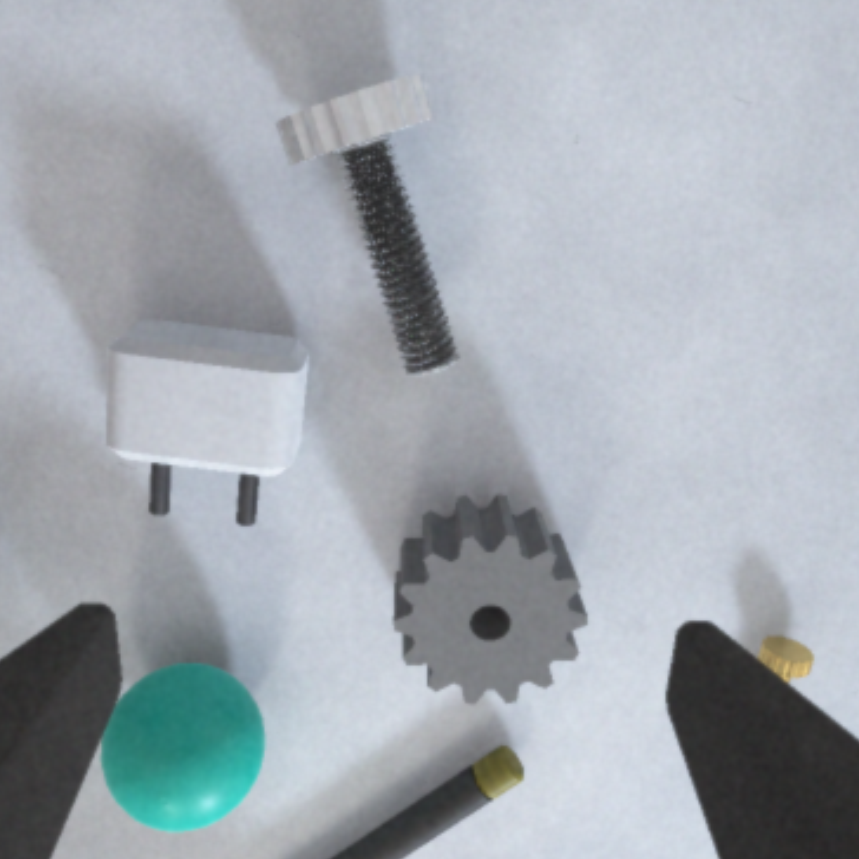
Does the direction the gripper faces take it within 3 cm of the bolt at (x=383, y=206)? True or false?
False.
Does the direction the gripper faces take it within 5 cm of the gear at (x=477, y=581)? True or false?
True.
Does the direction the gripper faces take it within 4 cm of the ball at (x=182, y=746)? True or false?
False.
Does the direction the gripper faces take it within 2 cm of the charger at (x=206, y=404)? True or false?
False.
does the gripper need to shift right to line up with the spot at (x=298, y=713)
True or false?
False.
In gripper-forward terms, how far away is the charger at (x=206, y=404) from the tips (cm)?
Ignoring sideways offset, the charger at (x=206, y=404) is ahead of the fingertips along the gripper's pointing direction by 6.8 cm.
